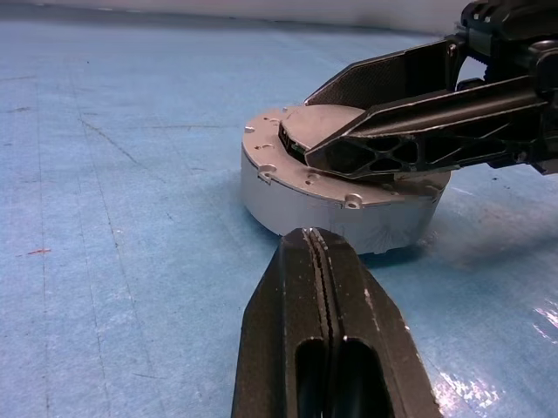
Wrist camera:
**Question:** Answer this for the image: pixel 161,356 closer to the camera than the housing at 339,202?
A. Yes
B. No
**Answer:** A.

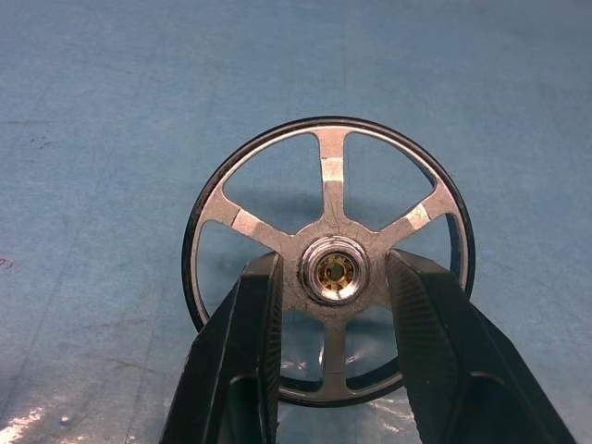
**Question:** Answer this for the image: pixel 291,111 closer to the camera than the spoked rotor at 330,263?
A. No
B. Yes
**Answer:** A.

